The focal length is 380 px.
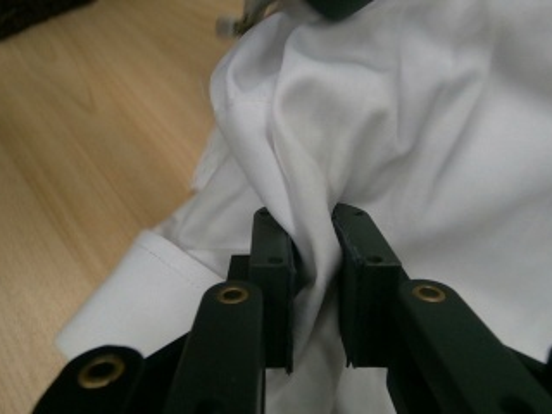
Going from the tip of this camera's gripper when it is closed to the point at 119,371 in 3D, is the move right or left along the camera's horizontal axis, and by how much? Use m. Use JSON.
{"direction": "left", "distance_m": 0.032}

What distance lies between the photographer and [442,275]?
0.428ft

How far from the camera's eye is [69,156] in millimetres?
172

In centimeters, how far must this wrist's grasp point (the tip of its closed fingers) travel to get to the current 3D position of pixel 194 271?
3.6

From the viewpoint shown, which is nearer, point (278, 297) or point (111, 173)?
point (278, 297)

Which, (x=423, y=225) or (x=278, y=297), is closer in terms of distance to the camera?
(x=278, y=297)

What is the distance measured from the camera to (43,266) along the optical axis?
0.146 metres

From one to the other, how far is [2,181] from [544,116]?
21.3cm

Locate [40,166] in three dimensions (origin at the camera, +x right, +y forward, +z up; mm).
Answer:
(-107, 169, 18)

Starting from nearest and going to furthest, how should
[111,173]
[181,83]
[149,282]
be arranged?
[149,282]
[111,173]
[181,83]

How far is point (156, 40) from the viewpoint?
0.691ft

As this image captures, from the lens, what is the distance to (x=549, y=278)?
126 mm

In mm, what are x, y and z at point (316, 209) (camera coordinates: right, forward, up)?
(9, 86, -1)

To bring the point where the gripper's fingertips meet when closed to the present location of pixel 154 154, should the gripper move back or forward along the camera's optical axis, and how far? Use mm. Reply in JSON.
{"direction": "forward", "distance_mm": 59}

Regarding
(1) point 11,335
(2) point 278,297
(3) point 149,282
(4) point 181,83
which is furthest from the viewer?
(4) point 181,83

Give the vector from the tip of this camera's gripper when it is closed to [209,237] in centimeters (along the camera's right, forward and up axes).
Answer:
(-2.9, 0.2, -0.3)

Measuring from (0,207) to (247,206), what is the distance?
0.122 metres

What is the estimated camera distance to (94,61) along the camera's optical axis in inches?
7.99

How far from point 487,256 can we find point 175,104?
0.498 ft

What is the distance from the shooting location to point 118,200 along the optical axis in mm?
159

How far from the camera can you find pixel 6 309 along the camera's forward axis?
13.7cm

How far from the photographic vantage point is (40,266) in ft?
0.478

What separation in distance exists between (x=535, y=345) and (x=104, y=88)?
21.5 cm

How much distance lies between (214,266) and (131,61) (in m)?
0.144

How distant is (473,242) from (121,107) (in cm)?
16.7

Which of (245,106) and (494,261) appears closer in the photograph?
(245,106)

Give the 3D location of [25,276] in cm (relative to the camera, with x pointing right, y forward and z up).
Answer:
(-9.7, 14.4, -2.7)
